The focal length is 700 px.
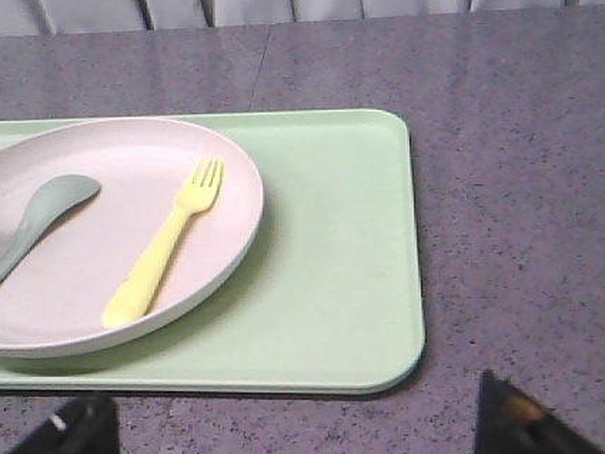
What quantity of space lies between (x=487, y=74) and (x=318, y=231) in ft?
0.79

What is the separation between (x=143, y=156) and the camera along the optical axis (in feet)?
1.70

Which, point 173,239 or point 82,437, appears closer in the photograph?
point 82,437

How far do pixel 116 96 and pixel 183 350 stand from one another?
1.062ft

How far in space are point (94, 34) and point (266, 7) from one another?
18.1 centimetres

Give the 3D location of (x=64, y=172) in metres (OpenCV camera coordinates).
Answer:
(-0.173, -0.040, 0.508)

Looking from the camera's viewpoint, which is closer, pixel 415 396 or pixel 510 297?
pixel 415 396

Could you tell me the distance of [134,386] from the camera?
1.145 ft

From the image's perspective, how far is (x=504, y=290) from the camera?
15.64 inches

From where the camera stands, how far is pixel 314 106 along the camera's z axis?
0.58 meters

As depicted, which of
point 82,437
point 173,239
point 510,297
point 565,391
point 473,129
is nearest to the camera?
point 82,437

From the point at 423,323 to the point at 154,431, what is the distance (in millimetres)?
146

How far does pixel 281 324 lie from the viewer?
0.39 meters

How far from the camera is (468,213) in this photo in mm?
453

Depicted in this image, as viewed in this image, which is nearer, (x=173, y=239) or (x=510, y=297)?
(x=510, y=297)

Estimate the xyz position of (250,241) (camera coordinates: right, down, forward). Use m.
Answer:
(-0.030, 0.009, 0.406)

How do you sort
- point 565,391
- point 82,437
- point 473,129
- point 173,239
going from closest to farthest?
point 82,437
point 565,391
point 173,239
point 473,129

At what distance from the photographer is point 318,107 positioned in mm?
575

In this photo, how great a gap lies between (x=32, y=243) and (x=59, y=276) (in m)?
0.04

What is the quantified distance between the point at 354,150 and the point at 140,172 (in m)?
0.16

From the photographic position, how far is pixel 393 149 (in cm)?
51.3

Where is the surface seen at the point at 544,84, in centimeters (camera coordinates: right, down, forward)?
(19.1, -11.2, 57.1)

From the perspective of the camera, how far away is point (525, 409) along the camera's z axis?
4.01 inches
